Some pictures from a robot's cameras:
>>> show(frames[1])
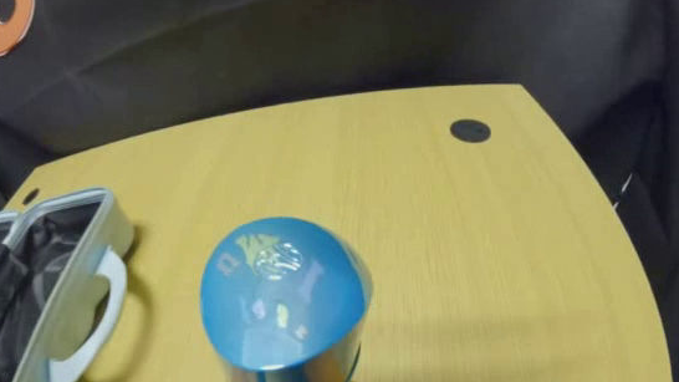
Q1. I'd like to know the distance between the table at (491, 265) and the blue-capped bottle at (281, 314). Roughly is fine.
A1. 0.27 metres

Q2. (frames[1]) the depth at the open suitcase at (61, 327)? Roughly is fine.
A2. 0.28 metres

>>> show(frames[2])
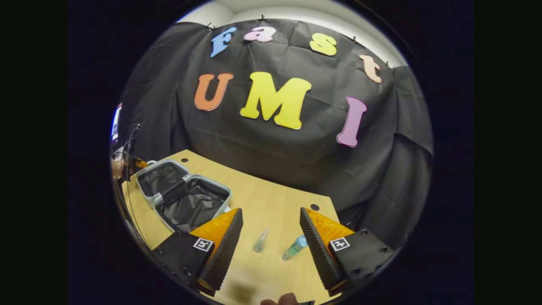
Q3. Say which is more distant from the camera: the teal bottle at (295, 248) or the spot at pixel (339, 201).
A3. The spot at pixel (339, 201)

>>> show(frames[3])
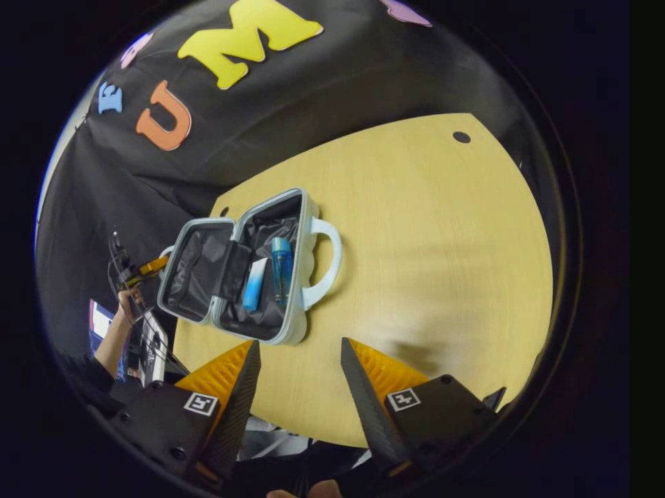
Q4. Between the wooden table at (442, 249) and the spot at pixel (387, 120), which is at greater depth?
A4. The spot at pixel (387, 120)

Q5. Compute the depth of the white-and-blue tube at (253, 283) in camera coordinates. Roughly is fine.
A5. 0.44 metres

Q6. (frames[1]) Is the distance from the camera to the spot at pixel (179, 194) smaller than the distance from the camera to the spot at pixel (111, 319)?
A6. Nope

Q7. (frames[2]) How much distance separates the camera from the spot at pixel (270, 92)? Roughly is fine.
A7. 0.67 metres

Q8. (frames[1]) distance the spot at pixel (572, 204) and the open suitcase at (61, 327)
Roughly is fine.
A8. 0.50 metres

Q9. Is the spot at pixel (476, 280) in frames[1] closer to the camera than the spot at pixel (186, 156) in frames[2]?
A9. Yep

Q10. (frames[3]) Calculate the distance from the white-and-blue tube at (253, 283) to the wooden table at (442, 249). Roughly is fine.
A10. 0.38 metres

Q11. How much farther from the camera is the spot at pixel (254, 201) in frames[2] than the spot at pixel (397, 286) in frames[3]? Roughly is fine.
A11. 0.24 metres

